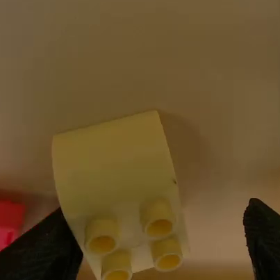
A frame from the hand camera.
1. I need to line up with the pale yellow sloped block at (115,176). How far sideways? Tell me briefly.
About 1.3 cm to the left.
